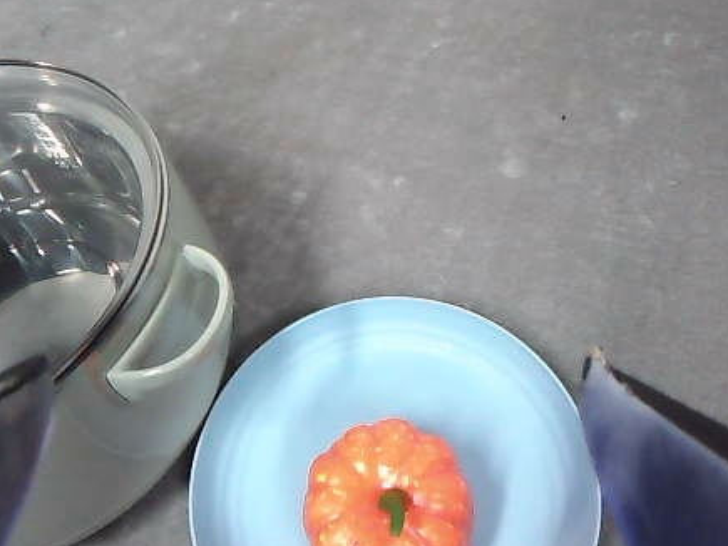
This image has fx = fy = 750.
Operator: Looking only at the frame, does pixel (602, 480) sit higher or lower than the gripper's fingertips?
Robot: lower
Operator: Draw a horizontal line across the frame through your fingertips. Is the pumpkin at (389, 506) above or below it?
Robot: below
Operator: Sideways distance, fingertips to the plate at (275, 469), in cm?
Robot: left: 2.3 cm
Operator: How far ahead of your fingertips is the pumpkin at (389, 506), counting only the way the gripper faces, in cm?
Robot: ~14.5 cm
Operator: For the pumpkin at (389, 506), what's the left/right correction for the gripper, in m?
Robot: right: 0.030 m
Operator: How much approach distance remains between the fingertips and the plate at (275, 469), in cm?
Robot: ~21.4 cm
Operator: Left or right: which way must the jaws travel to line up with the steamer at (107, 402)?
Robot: left
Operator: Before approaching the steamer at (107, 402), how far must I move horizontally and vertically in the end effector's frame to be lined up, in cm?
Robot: left: 9.0 cm and down: 11.3 cm
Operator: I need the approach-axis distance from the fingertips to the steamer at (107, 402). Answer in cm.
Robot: ~15.9 cm
